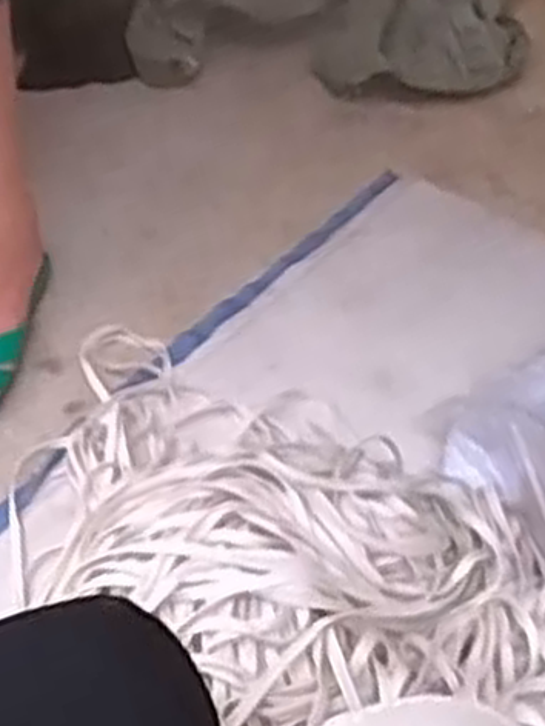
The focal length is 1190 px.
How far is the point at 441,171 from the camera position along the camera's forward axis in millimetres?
1133

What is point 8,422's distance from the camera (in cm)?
95.1

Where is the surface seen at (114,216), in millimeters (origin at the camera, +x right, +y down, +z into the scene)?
(-146, -136, 1083)

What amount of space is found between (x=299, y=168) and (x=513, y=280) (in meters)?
0.23

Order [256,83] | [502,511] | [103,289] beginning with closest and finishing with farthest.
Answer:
[502,511] < [103,289] < [256,83]

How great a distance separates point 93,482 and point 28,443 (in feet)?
0.27

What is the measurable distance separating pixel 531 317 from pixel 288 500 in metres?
0.33

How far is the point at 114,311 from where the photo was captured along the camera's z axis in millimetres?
1015

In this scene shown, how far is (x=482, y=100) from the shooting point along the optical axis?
118.8 cm

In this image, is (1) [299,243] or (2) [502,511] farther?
(1) [299,243]

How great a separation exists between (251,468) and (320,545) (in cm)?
7.6

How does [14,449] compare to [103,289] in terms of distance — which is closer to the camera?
[14,449]

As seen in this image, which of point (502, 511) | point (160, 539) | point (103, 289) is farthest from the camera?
point (103, 289)

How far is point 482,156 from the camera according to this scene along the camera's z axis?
1.15 m

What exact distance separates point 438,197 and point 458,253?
7.4cm

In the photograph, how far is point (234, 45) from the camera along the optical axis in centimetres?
119.1

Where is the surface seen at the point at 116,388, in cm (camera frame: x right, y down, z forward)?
(-12.6, 2.0, 95.5)

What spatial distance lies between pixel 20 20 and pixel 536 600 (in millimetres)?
786

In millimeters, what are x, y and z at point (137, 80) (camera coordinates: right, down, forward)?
(-138, -290, 1194)

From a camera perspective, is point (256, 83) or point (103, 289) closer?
point (103, 289)

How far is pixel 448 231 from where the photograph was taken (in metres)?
1.09

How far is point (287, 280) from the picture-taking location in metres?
1.05

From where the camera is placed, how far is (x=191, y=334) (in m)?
1.00
